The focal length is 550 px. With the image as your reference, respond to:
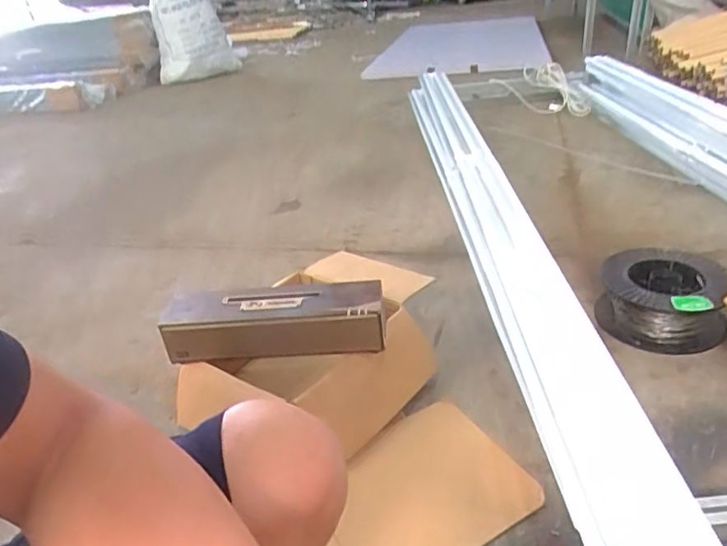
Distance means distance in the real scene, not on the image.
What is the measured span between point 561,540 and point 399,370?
377 millimetres

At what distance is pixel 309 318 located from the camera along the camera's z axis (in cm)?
94.2

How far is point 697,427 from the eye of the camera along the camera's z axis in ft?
2.949

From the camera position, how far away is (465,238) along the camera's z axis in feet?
4.834

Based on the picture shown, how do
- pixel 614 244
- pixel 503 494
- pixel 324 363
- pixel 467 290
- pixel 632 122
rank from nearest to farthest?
pixel 503 494
pixel 324 363
pixel 467 290
pixel 614 244
pixel 632 122

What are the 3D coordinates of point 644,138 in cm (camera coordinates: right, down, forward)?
(124.5, -59.6, 243.0)

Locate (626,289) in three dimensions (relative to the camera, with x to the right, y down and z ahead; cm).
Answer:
(52.7, 3.4, 109.9)

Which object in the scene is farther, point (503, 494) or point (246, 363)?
point (246, 363)

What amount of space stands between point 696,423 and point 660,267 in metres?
0.382

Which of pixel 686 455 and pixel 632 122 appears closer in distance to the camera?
pixel 686 455

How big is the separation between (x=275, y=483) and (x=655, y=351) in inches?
36.73

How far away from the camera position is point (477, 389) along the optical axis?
104.7 centimetres

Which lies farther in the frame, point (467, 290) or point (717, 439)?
point (467, 290)

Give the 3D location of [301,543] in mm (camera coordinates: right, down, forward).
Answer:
(-42, 185, 375)

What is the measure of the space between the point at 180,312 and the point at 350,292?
0.309 metres

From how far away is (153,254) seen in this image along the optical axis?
6.145 ft

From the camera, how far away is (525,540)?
0.758 m

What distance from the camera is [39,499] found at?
1.009 feet

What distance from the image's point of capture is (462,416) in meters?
0.960

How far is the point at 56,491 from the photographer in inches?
12.07

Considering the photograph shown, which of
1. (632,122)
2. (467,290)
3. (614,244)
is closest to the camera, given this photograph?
(467,290)

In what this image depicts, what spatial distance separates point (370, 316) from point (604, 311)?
563 millimetres

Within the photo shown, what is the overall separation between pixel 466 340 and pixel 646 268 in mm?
418
